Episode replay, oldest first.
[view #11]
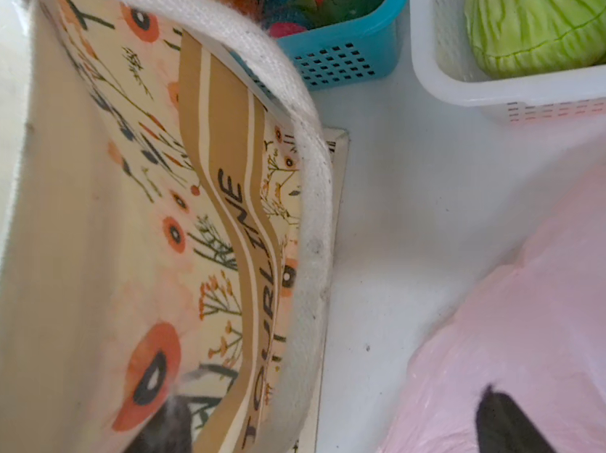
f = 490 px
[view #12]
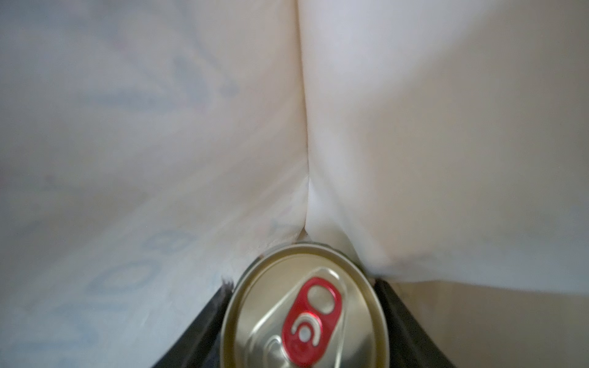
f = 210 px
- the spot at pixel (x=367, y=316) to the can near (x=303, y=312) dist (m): 0.022
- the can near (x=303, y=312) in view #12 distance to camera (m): 0.069
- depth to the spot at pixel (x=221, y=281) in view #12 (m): 0.122
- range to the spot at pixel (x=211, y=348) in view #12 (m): 0.083
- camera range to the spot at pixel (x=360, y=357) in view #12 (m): 0.068
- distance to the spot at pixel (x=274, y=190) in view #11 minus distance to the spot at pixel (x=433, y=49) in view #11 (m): 0.098
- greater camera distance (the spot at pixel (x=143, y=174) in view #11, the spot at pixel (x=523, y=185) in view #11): spot at pixel (x=523, y=185) in view #11
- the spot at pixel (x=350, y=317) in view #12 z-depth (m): 0.070
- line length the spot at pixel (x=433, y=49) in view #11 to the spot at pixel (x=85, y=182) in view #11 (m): 0.218
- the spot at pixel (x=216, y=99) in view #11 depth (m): 0.292
